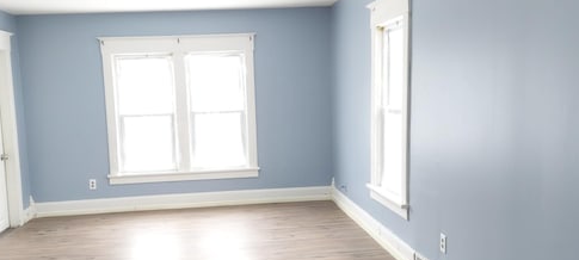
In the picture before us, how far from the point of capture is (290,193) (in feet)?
19.7

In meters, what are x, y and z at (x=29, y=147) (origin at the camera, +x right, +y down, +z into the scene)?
(-3.00, 0.20, 5.42)

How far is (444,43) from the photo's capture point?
3093mm

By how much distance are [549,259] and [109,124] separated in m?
4.70

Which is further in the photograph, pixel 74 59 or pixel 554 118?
pixel 74 59

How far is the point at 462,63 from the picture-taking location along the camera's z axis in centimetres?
289

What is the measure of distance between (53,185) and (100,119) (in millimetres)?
964

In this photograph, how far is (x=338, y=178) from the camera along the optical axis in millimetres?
5806

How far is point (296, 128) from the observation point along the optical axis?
5947 mm

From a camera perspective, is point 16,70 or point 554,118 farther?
point 16,70

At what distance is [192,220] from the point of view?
521 cm

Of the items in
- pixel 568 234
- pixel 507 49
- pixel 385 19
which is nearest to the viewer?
pixel 568 234

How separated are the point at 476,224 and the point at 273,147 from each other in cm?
341

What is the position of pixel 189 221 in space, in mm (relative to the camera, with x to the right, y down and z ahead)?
(-1086, 989, 5169)

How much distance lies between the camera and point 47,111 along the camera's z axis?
5419 mm

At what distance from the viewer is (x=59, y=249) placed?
4.28 m

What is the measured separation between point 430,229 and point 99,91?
397 centimetres

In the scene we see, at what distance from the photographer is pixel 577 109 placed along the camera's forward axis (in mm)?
2009

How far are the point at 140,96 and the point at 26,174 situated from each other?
61.7 inches

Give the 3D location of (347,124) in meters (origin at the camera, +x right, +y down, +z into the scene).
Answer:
(0.63, -0.06, 5.29)

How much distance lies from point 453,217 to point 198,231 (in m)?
2.60

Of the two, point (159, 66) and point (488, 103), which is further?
point (159, 66)

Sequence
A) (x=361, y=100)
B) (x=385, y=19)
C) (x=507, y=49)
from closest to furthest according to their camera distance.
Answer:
(x=507, y=49) → (x=385, y=19) → (x=361, y=100)
